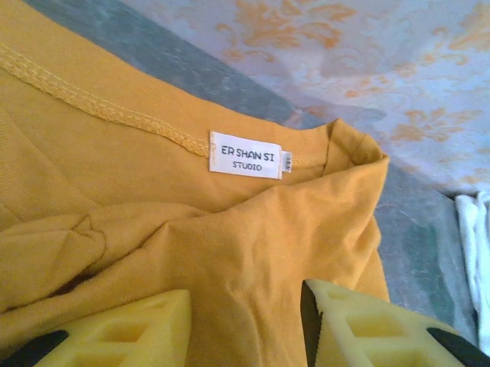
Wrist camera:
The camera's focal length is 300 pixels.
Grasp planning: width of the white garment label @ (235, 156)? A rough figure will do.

16 millimeters or so.

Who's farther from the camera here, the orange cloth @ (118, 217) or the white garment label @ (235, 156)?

The more distant is the white garment label.

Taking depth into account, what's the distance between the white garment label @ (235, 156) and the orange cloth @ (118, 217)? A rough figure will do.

Best guess: 54 millimeters.

